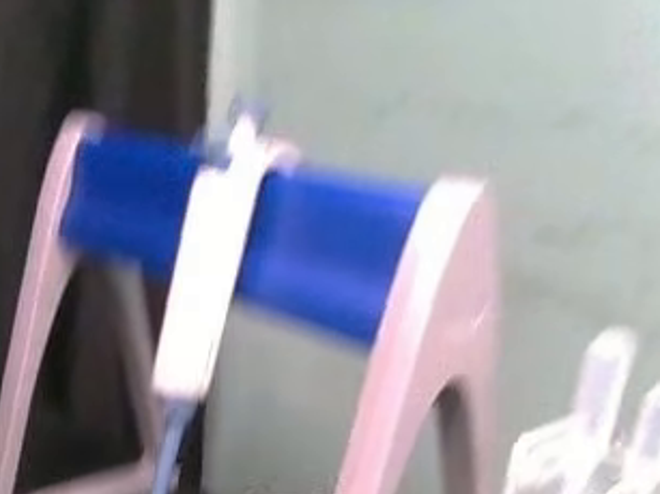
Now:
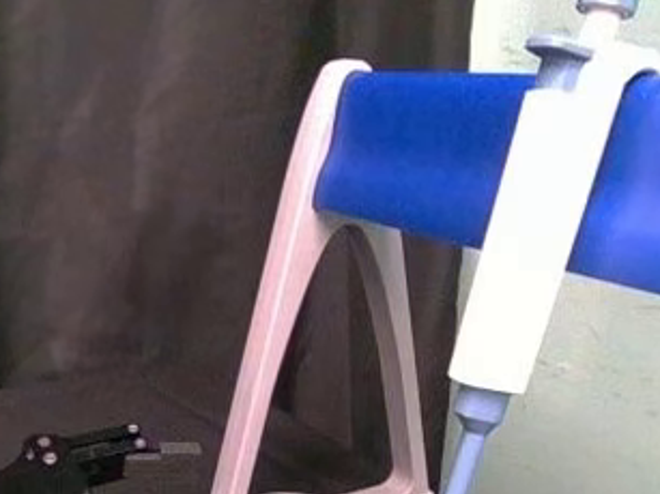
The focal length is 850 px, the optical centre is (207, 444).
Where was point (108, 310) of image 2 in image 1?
out of view
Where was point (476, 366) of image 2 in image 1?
[169, 374]
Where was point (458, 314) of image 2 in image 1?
hidden
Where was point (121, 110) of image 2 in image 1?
out of view
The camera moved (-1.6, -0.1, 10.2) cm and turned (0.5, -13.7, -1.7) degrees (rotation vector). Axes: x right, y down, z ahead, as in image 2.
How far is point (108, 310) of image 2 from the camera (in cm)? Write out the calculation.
In image 1: out of view, so can't triangulate
Depth: about 78.9 cm
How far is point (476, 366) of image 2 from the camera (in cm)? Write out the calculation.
In image 1: (169, 374)
Lens distortion: small
Without the rotation = (169, 374) rotated by (-0.5, 13.7, 1.7) degrees = (376, 382)
Parallax in x = 376 - 476 = -100 px
Pixels from centre = 376 - 207 = 169 px
Depth = (focal length * move right - pixels from centre * move ahead) / parallax = (850 * (-1.6) - 169 * 10.2) / (-100) = (-1360 - 1723.8) / (-100) = -3083.8 / (-100) = 30.8 cm
